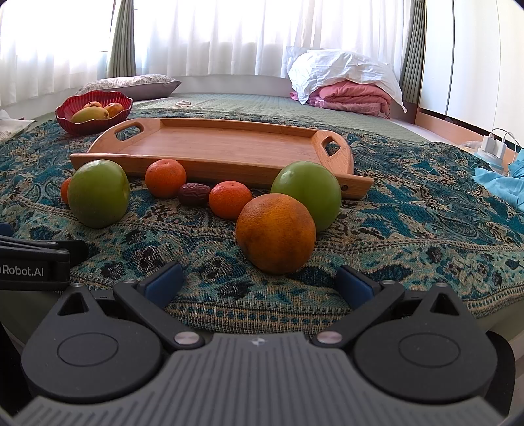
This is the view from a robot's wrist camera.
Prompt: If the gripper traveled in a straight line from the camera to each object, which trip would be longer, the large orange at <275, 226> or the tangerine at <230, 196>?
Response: the tangerine

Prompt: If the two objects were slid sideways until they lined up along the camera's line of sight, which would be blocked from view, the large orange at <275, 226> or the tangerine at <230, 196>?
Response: the tangerine

